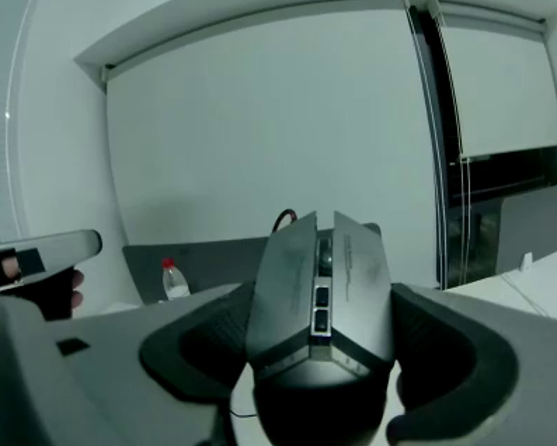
The Euclidean distance from the surface at (206, 133) to the computer mouse at (320, 271) measures 0.70 m.
The computer mouse at (320, 271) lies at roughly 0.11 m from the camera.
The depth of the surface at (178, 225) minus the depth of the surface at (206, 133) comes out to 0.12 m.
In the depth comparison of the surface at (361, 345) and the surface at (169, 285), the closer one is the surface at (361, 345).
The surface at (251, 44) sits 0.55 m from the camera.
